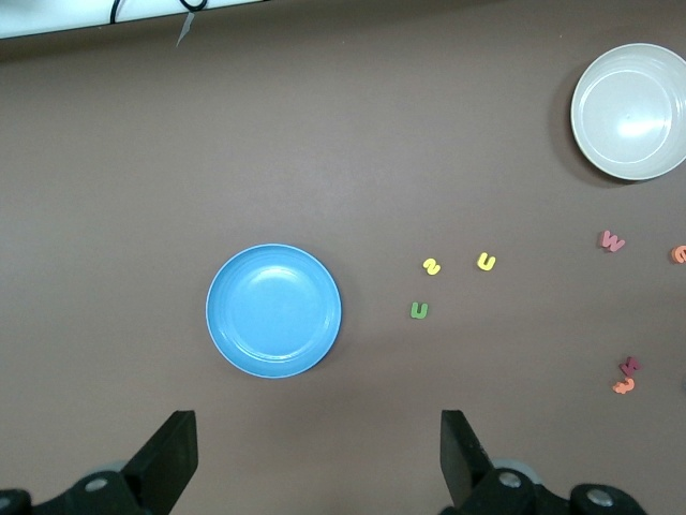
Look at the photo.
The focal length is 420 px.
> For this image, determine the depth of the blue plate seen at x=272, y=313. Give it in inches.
Roughly 24.6 inches.
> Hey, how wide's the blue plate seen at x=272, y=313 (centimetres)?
Somewhere near 19.9 centimetres.
